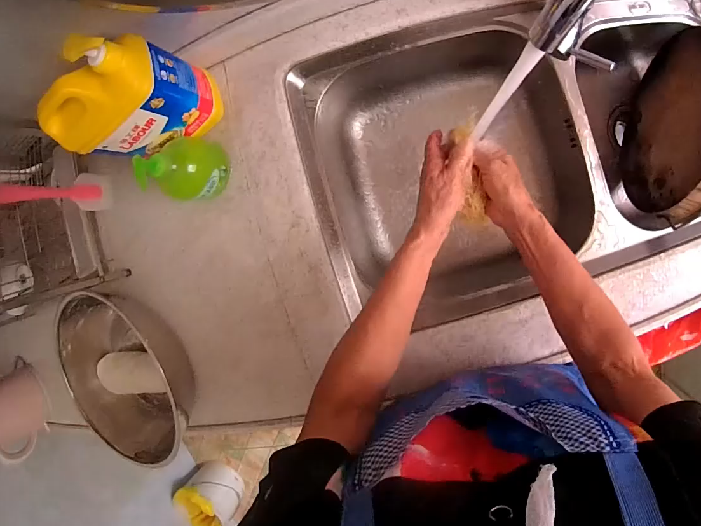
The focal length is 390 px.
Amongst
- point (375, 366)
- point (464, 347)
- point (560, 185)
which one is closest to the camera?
point (375, 366)

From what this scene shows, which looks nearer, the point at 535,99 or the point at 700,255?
the point at 700,255

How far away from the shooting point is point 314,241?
0.520 meters

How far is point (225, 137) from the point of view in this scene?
528mm

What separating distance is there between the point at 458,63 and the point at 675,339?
0.689 metres

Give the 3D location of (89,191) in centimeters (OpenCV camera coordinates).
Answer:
(-40.2, -9.3, 48.8)

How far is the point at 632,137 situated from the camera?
54.2cm

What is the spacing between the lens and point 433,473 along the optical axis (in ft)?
0.786

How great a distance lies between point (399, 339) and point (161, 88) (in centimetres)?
38.1

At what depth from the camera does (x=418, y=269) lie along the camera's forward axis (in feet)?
1.297

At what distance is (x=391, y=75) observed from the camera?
635 mm

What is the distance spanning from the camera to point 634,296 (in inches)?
17.14

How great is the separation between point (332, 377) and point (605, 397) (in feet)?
0.884

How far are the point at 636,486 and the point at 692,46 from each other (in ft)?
2.026

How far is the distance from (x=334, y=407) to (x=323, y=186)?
0.308 metres

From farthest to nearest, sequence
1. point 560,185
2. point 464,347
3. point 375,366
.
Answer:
point 560,185 → point 464,347 → point 375,366

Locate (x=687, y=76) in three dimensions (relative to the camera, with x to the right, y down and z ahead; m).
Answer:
(0.489, -0.276, 0.368)

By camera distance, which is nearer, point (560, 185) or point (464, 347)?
point (464, 347)

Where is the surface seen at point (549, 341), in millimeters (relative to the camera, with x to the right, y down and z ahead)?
(262, 112, 471)

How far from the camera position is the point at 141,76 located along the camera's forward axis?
33.3 centimetres

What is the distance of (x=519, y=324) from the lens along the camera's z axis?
0.479 m

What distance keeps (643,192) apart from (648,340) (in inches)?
12.40
